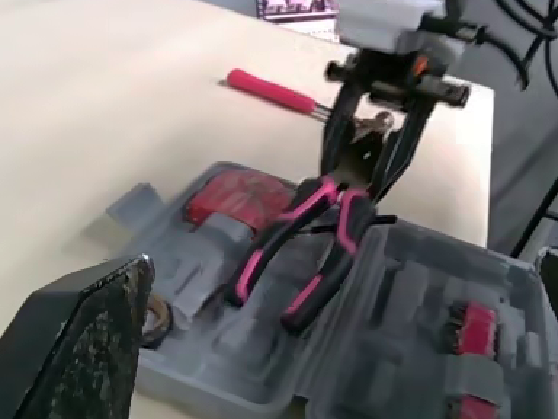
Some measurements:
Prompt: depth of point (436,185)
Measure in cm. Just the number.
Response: 48.7

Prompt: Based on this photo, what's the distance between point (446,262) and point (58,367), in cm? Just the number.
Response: 33.5

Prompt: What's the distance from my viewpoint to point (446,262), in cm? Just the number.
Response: 37.2

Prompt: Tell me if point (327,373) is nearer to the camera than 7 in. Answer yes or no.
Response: no

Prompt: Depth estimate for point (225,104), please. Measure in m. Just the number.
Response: 0.553

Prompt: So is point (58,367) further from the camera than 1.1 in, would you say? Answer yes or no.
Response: yes

